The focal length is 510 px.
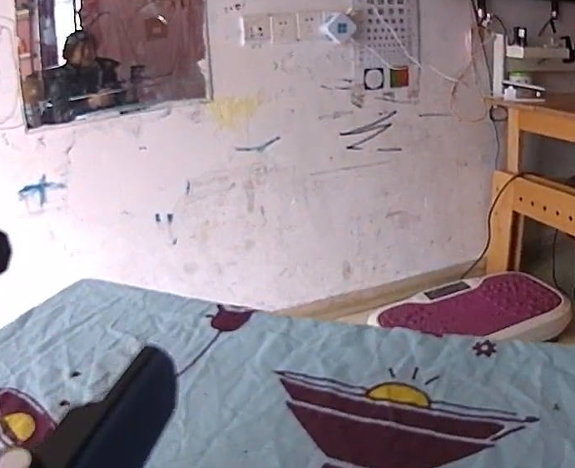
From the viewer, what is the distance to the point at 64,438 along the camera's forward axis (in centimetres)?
8.1

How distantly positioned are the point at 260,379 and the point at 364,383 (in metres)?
0.068

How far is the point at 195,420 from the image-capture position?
0.296 meters

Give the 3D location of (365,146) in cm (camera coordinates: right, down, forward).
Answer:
(25.9, -29.2, 169.2)

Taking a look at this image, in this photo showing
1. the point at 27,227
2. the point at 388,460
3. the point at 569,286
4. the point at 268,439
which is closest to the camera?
the point at 388,460

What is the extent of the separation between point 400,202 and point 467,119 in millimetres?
401

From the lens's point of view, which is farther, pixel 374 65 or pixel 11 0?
pixel 374 65

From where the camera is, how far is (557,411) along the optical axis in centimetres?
25.4

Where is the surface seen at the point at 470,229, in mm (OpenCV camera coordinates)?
(710, -16, 1912)

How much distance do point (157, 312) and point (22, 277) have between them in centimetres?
129.0

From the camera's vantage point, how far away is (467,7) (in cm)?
162.4

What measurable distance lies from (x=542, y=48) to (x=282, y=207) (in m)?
1.122

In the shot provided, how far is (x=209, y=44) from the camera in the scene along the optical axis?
1455mm

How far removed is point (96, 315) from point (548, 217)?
157.0 cm

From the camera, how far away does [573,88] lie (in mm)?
1851

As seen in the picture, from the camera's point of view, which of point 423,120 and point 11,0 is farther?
point 423,120

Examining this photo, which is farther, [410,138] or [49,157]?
[410,138]

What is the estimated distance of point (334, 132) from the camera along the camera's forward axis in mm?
1648

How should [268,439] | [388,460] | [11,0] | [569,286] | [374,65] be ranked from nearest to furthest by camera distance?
1. [388,460]
2. [268,439]
3. [11,0]
4. [374,65]
5. [569,286]

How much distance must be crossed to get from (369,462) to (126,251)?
142.9 cm

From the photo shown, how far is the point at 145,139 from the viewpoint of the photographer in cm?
148.6

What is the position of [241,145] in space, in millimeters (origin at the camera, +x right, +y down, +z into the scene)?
(-146, -272, 1575)

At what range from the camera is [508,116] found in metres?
1.703
